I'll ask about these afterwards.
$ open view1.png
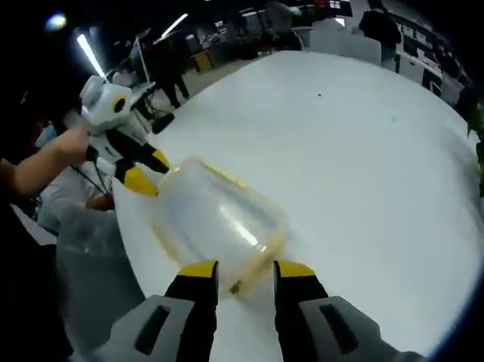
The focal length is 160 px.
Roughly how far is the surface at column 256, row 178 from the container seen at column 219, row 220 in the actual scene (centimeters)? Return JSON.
{"value_cm": 8.7}
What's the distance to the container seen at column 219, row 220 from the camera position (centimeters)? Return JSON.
{"value_cm": 23.6}
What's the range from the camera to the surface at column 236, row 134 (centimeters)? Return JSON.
{"value_cm": 33.6}
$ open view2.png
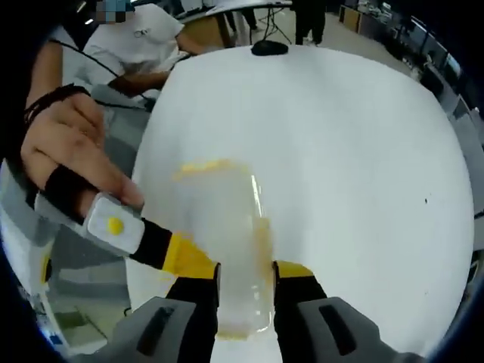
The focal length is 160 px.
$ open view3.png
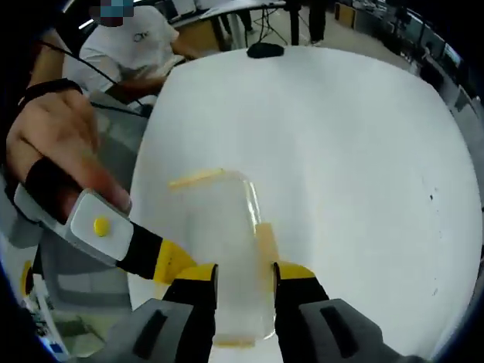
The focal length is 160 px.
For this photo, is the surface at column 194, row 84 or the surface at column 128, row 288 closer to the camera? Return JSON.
{"value": "surface at column 128, row 288"}
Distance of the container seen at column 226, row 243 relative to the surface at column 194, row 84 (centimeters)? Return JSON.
{"value_cm": 35.5}
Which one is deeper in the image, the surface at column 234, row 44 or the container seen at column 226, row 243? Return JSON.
{"value": "surface at column 234, row 44"}
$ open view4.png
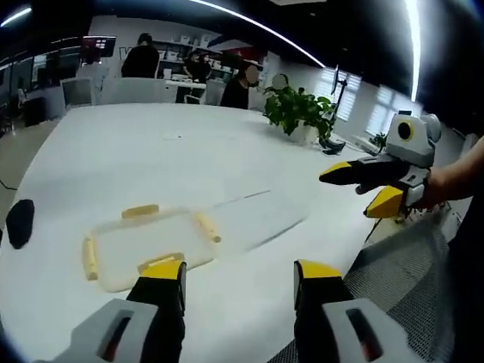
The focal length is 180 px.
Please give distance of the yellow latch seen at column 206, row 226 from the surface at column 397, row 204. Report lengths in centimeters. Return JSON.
{"value_cm": 26.5}
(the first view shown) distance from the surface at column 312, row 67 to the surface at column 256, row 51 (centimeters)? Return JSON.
{"value_cm": 419.5}
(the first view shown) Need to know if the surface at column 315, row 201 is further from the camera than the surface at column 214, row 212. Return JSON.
{"value": false}
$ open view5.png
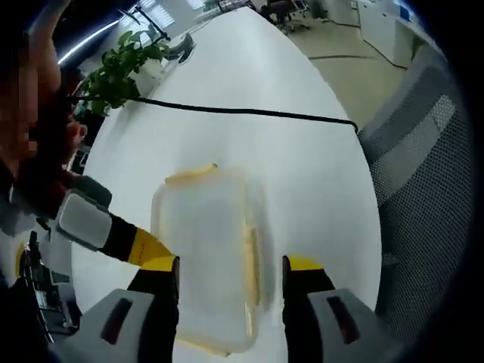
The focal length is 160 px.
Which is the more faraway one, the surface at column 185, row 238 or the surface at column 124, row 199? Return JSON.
{"value": "surface at column 124, row 199"}
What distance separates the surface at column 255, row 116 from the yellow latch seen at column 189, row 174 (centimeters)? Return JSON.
{"value_cm": 14.2}
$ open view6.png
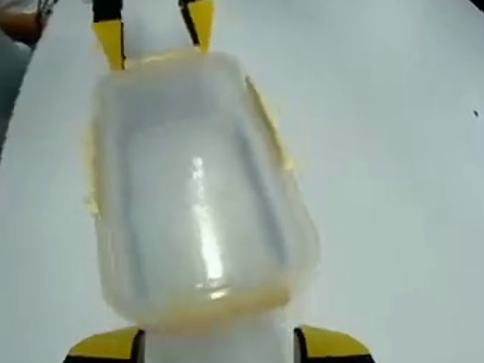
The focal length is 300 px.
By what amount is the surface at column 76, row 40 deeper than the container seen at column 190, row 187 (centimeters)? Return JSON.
{"value_cm": 10.9}
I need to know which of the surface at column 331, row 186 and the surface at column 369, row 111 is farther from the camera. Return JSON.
{"value": "surface at column 369, row 111"}
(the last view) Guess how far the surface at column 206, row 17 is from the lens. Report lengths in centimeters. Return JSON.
{"value_cm": 20.2}
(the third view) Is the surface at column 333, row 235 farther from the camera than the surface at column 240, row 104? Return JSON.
{"value": false}
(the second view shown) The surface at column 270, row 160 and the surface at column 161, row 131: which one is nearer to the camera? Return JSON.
{"value": "surface at column 270, row 160"}
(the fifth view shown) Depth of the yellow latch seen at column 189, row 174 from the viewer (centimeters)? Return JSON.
{"value_cm": 24.7}
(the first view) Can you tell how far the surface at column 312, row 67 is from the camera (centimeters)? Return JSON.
{"value_cm": 47.7}
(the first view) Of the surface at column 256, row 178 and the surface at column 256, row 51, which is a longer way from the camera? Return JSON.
{"value": "surface at column 256, row 51"}
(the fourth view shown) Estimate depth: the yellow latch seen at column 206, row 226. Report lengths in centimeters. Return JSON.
{"value_cm": 28.3}
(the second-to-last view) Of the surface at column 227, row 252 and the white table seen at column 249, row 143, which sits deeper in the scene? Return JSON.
{"value": "white table seen at column 249, row 143"}
